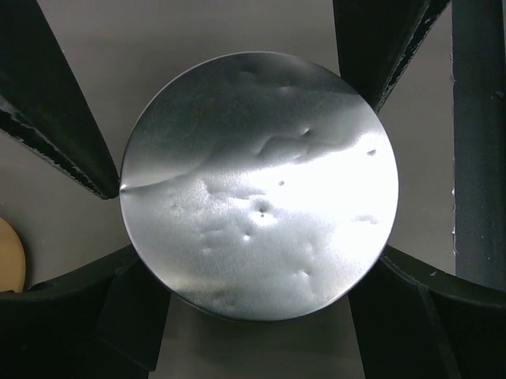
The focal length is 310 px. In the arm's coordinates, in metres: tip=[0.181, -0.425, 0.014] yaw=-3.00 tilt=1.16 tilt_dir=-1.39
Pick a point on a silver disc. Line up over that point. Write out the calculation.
Silver disc: pixel (258, 193)
Where the gripper would land: (259, 229)
Gap right in the image: about 0.007 m
Gap up in the image: about 0.000 m
Image right, in the arm's axes = (cos(yaw), sin(yaw)) = (cos(-3.00), sin(-3.00)) = (-0.990, -0.141)
Image up, in the arm's axes = (-sin(yaw), cos(yaw)) = (0.141, -0.990)
Move = gap right * image right + gap up * image up = 0.007 * (-0.990, -0.141) + 0.000 * (0.141, -0.990) = (-0.007, -0.001) m
Target = tip + move = (0.181, -0.425) + (-0.007, -0.001) = (0.174, -0.426) m
Distance to move = sqrt((-0.007)^2 + (-0.001)^2) = 0.007 m
Lined up before the move (within 0.02 m)? 0.007 < 0.02, so yes
